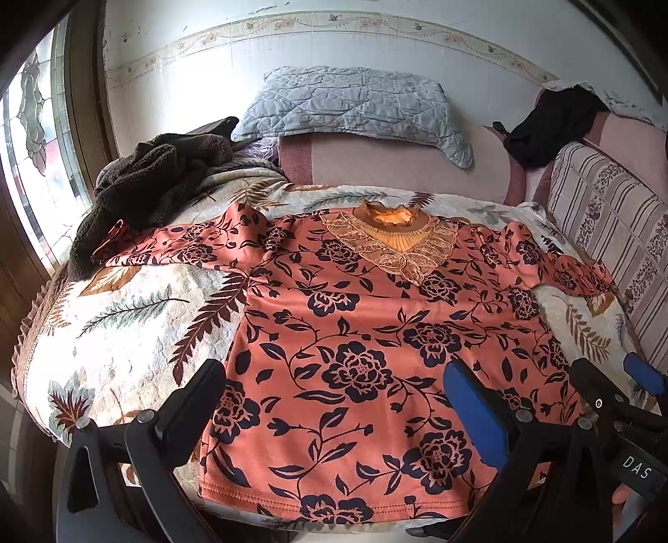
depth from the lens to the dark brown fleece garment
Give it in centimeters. 45.0 cm
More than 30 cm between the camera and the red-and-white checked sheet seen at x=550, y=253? Can't see any red-and-white checked sheet
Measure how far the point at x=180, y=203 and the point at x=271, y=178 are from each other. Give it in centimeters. 25.2 cm
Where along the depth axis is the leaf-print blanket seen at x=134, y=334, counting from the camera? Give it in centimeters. 28.0 cm
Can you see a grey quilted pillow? Yes
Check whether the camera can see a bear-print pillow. No
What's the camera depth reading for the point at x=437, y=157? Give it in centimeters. 60.3 cm
